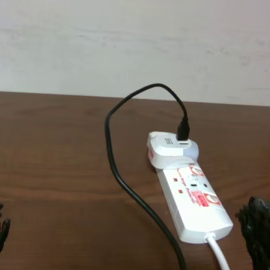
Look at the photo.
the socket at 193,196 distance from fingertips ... 23.4 centimeters
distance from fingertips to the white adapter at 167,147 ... 26.0 centimeters
